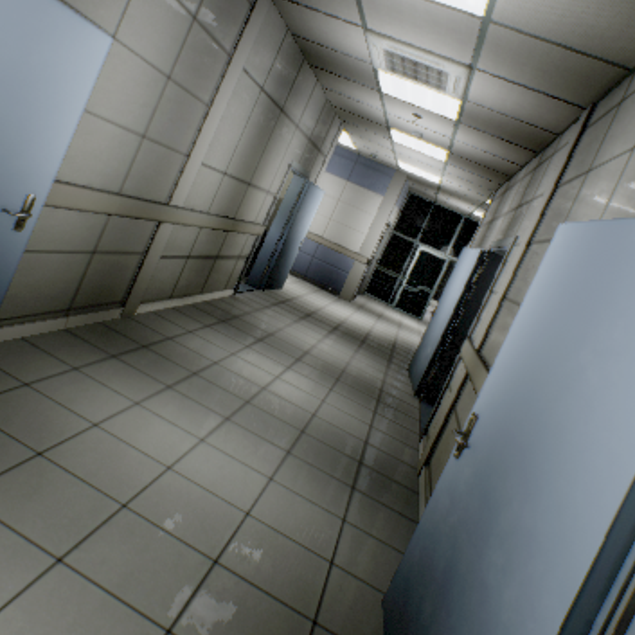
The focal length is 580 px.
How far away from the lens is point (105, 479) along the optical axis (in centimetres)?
296

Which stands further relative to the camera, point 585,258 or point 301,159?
point 301,159

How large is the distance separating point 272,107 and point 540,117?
2943 millimetres

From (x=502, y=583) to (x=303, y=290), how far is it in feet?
34.5

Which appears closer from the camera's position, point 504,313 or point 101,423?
point 101,423

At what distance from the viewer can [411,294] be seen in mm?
16535

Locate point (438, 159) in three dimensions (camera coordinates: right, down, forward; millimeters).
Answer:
(2035, -2719, 9556)

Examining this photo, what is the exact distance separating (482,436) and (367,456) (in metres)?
2.42

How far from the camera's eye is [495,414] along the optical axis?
2528 mm

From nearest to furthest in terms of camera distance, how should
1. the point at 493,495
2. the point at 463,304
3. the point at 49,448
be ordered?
the point at 493,495 → the point at 49,448 → the point at 463,304

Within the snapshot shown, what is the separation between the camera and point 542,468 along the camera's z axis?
1906 millimetres

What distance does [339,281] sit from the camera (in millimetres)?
13734

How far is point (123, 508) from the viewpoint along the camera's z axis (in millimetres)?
2818

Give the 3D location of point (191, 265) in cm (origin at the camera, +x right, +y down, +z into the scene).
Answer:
(-144, -62, 645)

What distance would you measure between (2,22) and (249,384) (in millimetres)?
3514

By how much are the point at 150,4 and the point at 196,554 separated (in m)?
3.23

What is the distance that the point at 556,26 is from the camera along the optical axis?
340 centimetres

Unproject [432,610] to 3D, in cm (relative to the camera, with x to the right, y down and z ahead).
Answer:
(42, 106, 234)

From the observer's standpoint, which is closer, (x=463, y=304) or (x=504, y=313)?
(x=504, y=313)

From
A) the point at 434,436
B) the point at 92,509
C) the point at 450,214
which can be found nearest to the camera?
the point at 92,509

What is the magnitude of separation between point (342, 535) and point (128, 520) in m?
1.31

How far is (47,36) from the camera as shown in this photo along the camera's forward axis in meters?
2.60

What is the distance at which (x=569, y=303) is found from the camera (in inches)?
87.4
